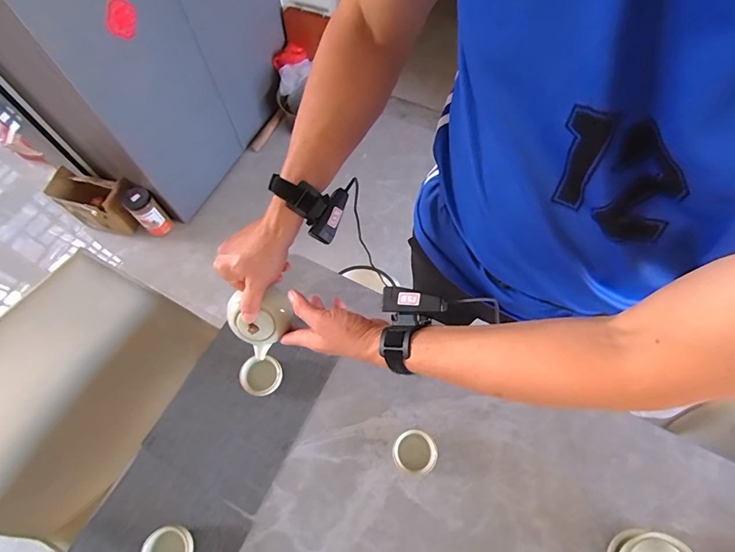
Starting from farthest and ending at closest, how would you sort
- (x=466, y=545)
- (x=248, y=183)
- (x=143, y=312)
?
(x=248, y=183)
(x=143, y=312)
(x=466, y=545)

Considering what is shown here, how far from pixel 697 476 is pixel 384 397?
1.457 feet

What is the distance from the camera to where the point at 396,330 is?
0.421 meters

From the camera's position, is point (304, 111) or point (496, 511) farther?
point (496, 511)

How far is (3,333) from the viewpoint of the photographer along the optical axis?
565 millimetres

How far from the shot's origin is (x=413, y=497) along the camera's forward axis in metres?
0.542

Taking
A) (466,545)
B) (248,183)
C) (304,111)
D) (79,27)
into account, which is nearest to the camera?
(304,111)

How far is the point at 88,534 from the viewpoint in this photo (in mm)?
522

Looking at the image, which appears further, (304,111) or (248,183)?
(248,183)

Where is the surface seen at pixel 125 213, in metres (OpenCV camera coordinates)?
(-0.911, -0.235, 1.481)

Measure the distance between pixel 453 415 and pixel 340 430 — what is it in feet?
0.554

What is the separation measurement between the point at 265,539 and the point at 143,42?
4.996ft

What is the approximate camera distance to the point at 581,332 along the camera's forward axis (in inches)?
12.26

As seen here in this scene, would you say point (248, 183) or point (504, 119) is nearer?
point (504, 119)

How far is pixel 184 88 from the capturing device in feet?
5.231

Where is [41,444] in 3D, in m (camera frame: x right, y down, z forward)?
(-0.517, 0.267, 0.624)

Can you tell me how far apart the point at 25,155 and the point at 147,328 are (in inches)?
59.79

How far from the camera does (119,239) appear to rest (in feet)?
4.957

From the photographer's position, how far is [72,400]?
0.651 m

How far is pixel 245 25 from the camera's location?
162.9cm

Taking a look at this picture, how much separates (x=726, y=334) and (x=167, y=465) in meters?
0.636

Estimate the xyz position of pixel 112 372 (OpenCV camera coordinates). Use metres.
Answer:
(-0.450, 0.170, 0.695)

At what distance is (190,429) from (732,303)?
0.623 metres
